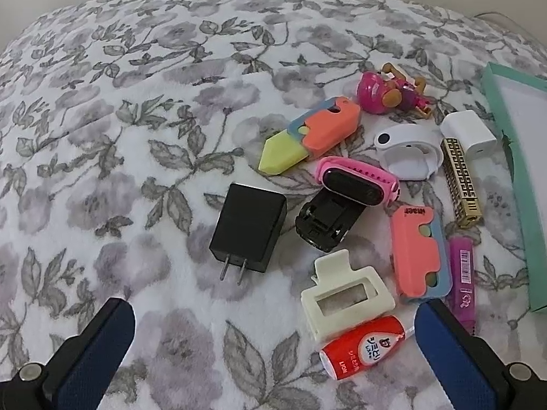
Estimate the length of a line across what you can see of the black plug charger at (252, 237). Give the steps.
Real size ≈ 4.2 cm
Edge pixels: (216, 225), (274, 245)
Size in the image = √((274 - 216)² + (245 - 225)²) = 61 px
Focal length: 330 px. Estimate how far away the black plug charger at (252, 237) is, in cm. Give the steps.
Distance from the camera = focal length × real size / size in the image = 330 × 4.2 / 61 = 22.7 cm
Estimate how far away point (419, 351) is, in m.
0.197
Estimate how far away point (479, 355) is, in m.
0.072
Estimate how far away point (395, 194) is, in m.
0.235
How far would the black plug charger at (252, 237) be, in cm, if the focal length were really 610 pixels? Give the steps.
Distance from the camera = focal length × real size / size in the image = 610 × 4.2 / 61 = 42.0 cm
